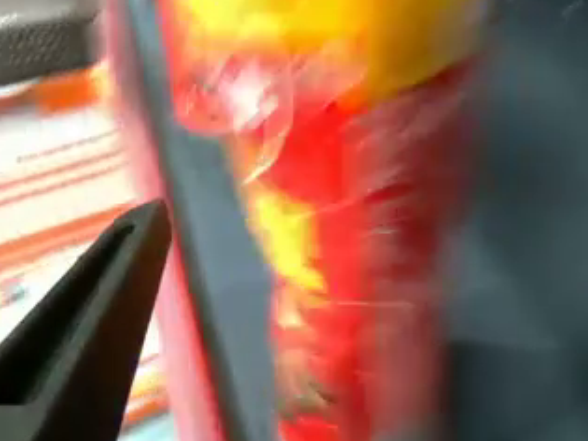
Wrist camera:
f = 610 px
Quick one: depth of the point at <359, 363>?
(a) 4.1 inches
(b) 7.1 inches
(b) 7.1 inches

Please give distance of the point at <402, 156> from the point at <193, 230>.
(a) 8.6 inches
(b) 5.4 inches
(a) 8.6 inches

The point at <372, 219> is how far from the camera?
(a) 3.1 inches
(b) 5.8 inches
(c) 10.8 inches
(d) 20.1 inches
(b) 5.8 inches

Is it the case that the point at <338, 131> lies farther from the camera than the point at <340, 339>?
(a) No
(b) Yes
(a) No

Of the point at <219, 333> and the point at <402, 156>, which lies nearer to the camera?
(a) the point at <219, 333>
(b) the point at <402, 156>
(b) the point at <402, 156>

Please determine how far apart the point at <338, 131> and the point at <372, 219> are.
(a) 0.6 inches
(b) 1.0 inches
(b) 1.0 inches

